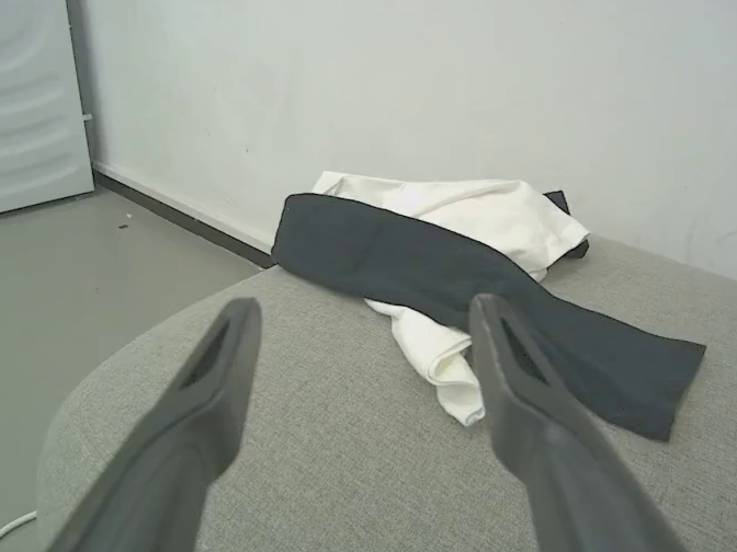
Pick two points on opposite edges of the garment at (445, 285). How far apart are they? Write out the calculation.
True span ≈ 33.6 cm
Opposite edges: (282, 210), (682, 396)
Span in pixels = √((682 − 282)² + (396 − 210)²) = 441 px
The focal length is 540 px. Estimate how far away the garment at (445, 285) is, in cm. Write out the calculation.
Depth = focal length × true span / span in pixels = 540 × 33.6 / 441 = 41.1 cm
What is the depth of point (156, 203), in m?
1.40
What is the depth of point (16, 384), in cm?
80.6
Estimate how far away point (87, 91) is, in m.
1.39
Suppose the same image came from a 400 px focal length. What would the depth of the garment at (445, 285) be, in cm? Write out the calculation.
Depth = focal length × true span / span in pixels = 400 × 33.6 / 441 = 30.5 cm
